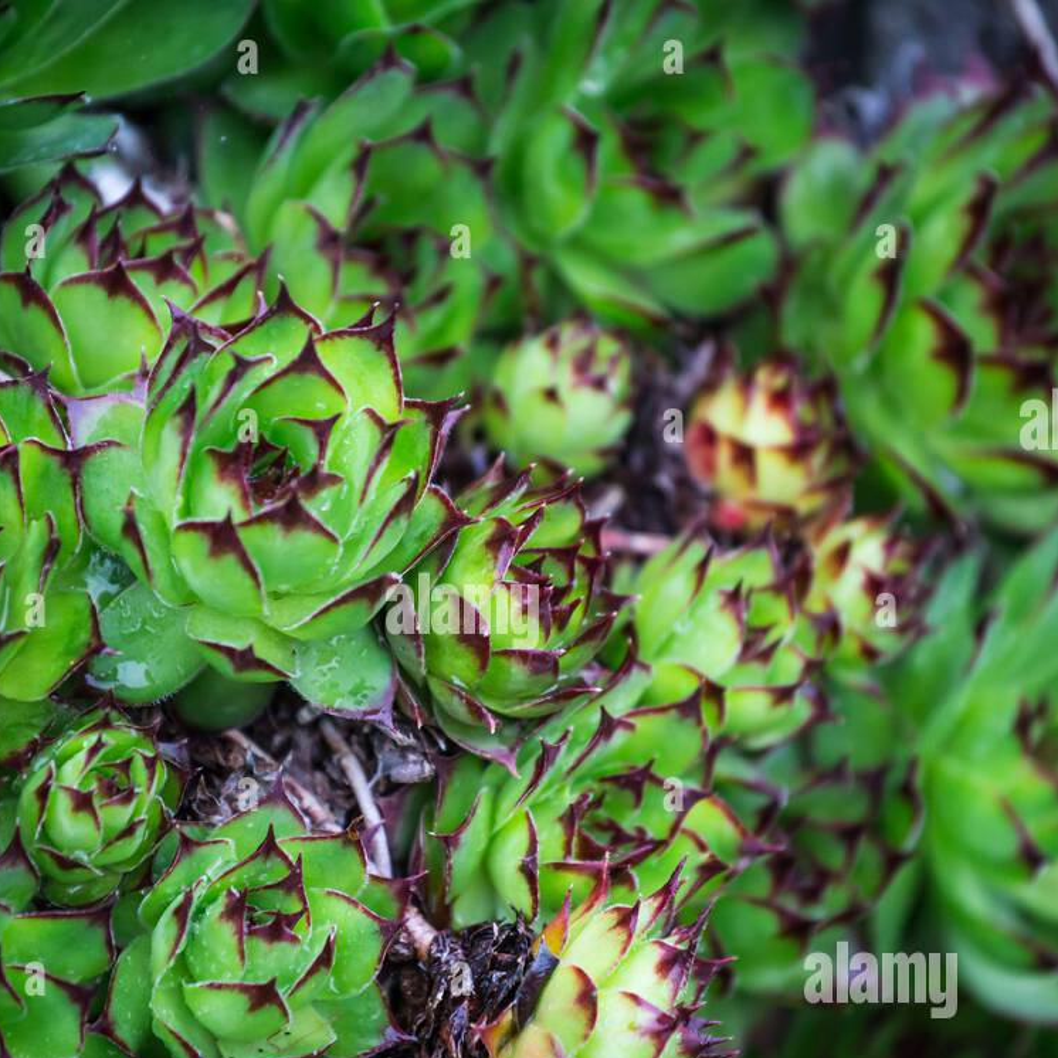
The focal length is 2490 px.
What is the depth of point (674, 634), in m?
0.335
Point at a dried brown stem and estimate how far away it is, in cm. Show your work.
Location: (363, 799)
Endpoints: (328, 722), (389, 875)
Size in pixels = √((389 − 328)² + (875 − 722)²) = 165 px
True size ≈ 2.1 cm
Distance from the camera = focal length × true size / size in pixels = 2490 × 2.1 / 165 = 31.7 cm
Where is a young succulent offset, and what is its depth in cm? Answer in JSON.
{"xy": [258, 965], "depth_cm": 29.0}
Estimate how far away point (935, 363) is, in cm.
36.6
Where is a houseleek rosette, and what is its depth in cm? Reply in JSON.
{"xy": [1051, 762], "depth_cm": 37.8}
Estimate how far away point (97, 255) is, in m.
0.321
